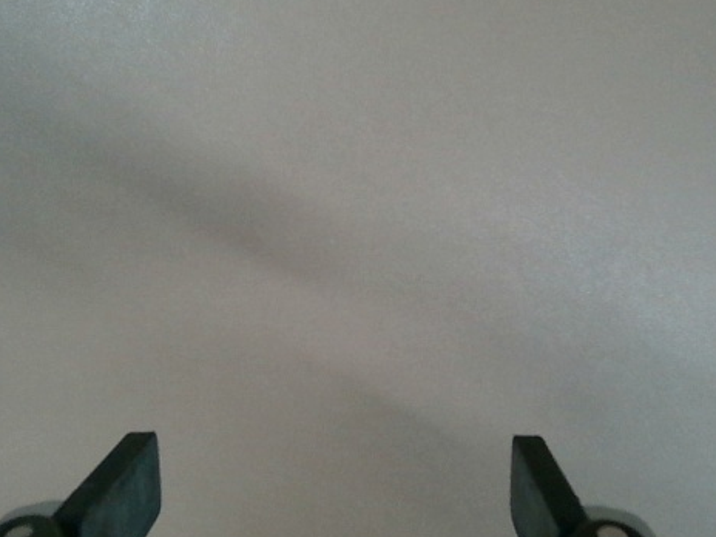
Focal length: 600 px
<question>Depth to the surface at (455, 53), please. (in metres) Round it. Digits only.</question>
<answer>0.26</answer>
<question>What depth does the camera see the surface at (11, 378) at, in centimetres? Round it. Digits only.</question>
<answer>28</answer>
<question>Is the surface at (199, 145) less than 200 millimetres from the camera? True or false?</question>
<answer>False.</answer>
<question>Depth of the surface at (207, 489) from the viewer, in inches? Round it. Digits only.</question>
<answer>12</answer>
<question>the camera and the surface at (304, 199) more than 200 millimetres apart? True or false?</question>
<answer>True.</answer>
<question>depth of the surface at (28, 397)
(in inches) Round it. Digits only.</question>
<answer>11</answer>
